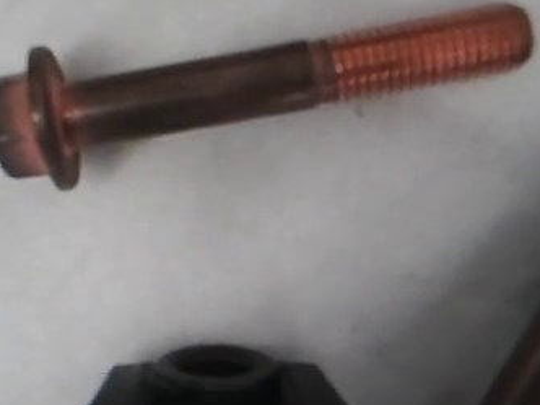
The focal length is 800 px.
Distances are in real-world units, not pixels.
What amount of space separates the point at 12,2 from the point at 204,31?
2.9 cm

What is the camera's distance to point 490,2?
11.7 centimetres

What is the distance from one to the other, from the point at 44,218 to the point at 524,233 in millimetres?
72

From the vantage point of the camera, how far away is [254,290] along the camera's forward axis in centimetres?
12.3

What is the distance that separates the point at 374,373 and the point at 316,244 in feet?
0.072

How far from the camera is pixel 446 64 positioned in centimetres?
11.0

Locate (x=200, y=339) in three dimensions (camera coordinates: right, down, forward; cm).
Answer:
(-1.1, 2.1, 12.5)

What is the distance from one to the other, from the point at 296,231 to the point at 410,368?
0.090ft

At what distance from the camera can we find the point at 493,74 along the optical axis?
0.389 ft

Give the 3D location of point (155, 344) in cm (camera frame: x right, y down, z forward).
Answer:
(-1.8, 2.2, 12.5)

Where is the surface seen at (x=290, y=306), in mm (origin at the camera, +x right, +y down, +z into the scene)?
(3, 16, 124)

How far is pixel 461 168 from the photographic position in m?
0.121

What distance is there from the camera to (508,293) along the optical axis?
12.3 centimetres

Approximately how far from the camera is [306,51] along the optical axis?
0.109 metres

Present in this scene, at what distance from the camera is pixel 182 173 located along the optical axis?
12.1 centimetres

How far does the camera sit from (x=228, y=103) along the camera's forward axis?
4.27 inches

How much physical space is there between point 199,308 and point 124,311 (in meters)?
0.012
